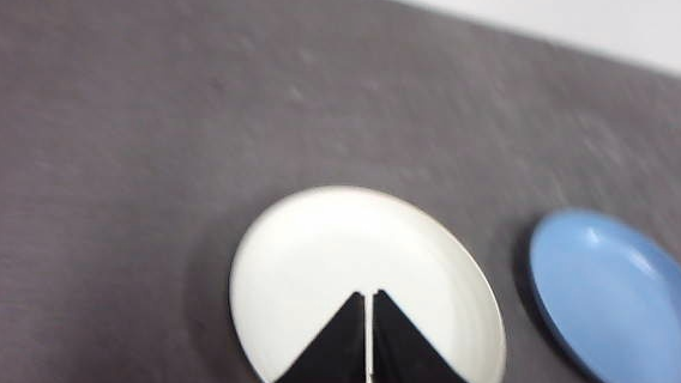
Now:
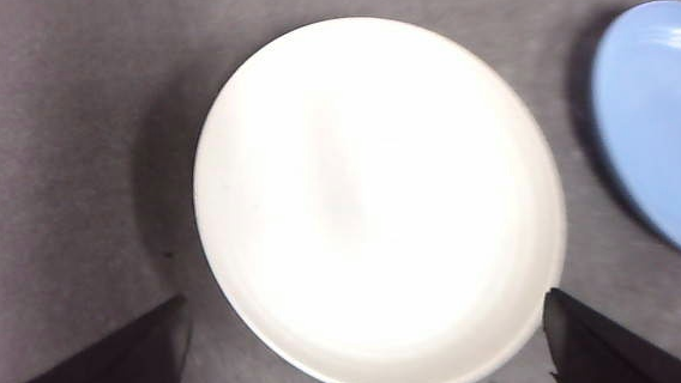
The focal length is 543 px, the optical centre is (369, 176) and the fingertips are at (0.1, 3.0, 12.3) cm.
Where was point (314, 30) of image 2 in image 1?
[332, 191]
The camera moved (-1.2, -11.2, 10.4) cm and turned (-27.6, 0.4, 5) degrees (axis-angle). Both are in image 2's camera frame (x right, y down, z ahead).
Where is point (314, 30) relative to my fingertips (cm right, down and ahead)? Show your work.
In image 1: (332, 191)
Lens distortion: small
Corrected for the turn = (332, 191) rotated by (27.6, -0.4, -5) degrees = (313, -85)
Disparity in y = -85 - 30 = -115 px
Pixels from centre = -85 - 176 = -261 px
Depth = (focal length * move down - pixels from centre * move ahead) / disparity = (543 * (-11.2) - (-261) * 10.4) / (-115) = (-6081.6 - (-2714.4)) / (-115) = -3367.2 / (-115) = 29.3 cm
Right of the camera = (x - centre x) * depth / focal length = (314 - 369) * 29.3 / 543 = -3.0 cm
Down from the camera = (y - centre y) * depth / focal length = (30 - 176) * 29.3 / 543 = -7.9 cm
From the fingertips = (right, down, depth) - fingertips = (-3.0, -7.9, 29.3) - (0.1, 3.0, 12.3) = (-3.1, -10.9, 17.0) cm
Would the fingertips close on that exact spot? no
